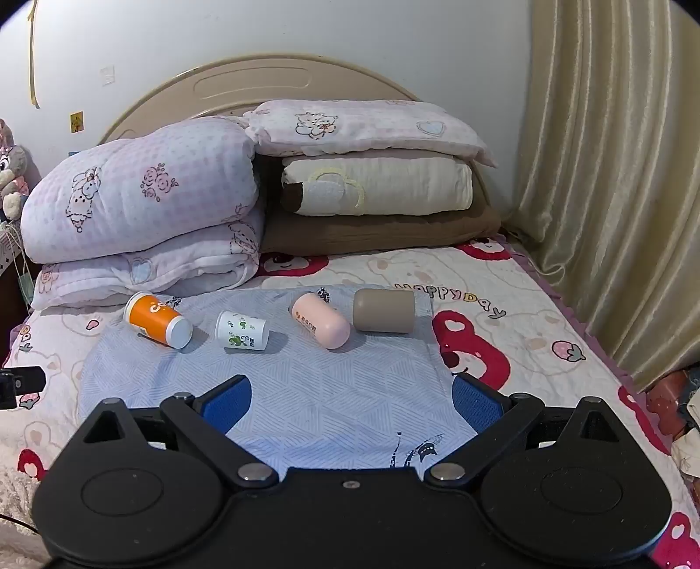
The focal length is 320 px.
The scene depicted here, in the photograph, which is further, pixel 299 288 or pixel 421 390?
pixel 299 288

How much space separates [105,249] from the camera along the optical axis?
57.5 cm

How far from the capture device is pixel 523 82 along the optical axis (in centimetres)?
100.3

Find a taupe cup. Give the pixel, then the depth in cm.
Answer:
[384,310], 54.7 cm

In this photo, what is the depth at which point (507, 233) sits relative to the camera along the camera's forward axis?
1.058 m

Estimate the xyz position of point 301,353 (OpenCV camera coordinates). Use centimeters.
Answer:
(-8.1, 8.2, 54.5)

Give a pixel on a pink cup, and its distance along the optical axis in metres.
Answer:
[320, 320], 0.534 metres

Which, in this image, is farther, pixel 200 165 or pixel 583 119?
pixel 583 119

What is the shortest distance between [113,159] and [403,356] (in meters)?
0.748

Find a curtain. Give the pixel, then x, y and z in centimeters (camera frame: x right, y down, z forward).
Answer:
[613, 174], at (79.4, -39.1, 68.0)

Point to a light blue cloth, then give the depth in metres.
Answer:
[306,385], 0.492 metres

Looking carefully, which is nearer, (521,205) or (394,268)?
(394,268)

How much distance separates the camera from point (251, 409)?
1.485 feet

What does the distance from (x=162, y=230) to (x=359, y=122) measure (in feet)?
1.680

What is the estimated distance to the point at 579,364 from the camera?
0.526 m

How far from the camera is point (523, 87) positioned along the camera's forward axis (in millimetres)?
1018

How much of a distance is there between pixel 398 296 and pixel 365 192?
0.308 metres

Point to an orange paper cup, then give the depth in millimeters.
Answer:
(158, 320), 513 millimeters

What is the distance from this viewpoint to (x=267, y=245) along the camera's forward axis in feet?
2.504

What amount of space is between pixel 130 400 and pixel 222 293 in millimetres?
308

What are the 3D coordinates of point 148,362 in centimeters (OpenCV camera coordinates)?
(-36.7, 10.5, 50.9)

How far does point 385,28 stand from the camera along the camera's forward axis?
0.843 meters
